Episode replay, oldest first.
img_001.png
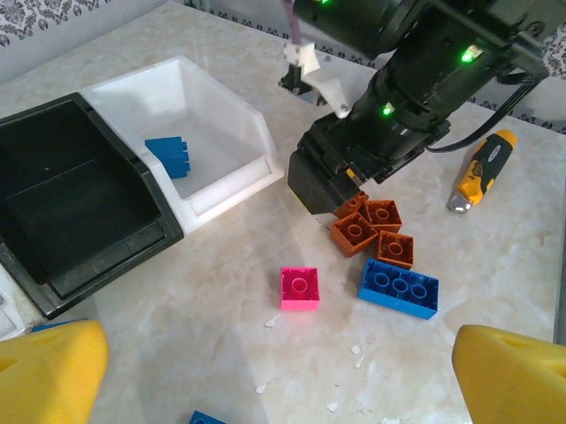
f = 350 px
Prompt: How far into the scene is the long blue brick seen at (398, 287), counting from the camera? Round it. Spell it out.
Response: thirty centimetres

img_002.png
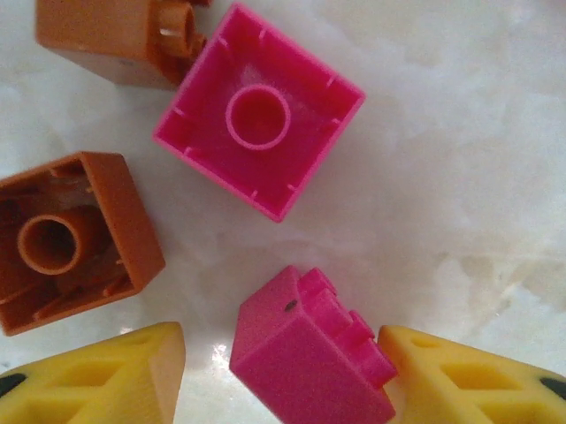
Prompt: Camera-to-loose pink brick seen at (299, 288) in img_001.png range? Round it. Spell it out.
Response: thirty centimetres

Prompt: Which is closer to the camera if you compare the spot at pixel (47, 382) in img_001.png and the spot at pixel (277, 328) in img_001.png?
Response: the spot at pixel (47, 382) in img_001.png

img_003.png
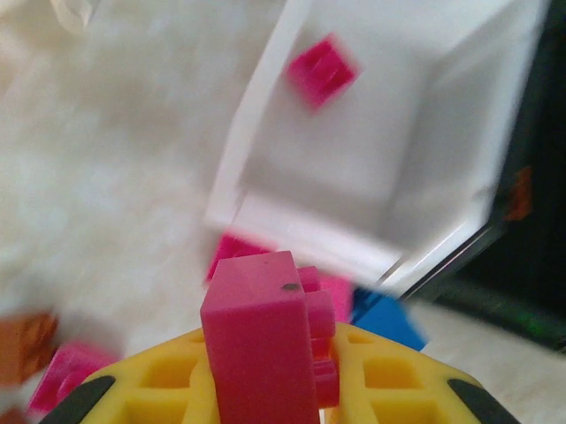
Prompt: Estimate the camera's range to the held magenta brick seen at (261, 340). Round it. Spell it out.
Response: six centimetres

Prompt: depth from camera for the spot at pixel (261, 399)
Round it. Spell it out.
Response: seven centimetres

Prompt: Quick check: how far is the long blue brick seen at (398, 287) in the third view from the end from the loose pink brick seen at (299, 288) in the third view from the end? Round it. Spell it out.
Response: nine centimetres

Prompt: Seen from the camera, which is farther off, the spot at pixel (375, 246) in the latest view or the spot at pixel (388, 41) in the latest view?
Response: the spot at pixel (388, 41) in the latest view

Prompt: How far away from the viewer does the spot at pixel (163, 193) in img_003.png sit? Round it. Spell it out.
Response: twenty-one centimetres

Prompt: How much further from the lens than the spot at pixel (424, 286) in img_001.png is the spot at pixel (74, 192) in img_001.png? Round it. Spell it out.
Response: six centimetres

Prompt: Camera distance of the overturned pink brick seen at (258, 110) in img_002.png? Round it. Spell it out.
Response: seven centimetres

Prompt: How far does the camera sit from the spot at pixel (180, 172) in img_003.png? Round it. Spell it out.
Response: twenty-one centimetres

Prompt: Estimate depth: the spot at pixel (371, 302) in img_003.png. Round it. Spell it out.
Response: twenty centimetres

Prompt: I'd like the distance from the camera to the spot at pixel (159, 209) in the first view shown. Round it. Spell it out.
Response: twenty-nine centimetres

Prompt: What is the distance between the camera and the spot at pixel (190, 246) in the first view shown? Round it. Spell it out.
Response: thirty-three centimetres

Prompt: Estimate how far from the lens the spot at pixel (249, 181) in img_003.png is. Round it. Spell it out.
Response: twenty-two centimetres

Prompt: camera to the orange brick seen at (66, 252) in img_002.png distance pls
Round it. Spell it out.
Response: eight centimetres

